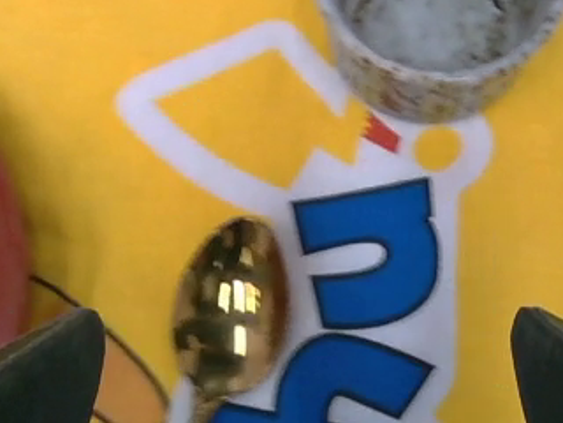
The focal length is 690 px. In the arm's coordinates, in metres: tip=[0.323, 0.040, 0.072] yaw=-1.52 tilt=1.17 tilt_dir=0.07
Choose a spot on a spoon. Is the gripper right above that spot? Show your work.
Spoon: pixel (231, 298)
Where the gripper would land: (317, 360)
Gap right in the picture ≈ -0.022 m
Gap up in the picture ≈ 0.014 m
Picture right, in the arm's axes = (cos(yaw), sin(yaw)) = (cos(-1.52), sin(-1.52)) = (0.051, -0.999)
Picture up, in the arm's axes = (-sin(yaw), cos(yaw)) = (0.999, 0.051)
Move = gap right × picture right + gap up × picture up = -0.022 × (0.051, -0.999) + 0.014 × (0.999, 0.051) = (0.013, 0.023) m
New position = tip + move = (0.323, 0.040) + (0.013, 0.023) = (0.336, 0.063) m
Length of the move = √(0.013² + 0.023²) = 0.026 m
Lined up (within 0.02 m)? 0.026 ≥ 0.02, so no
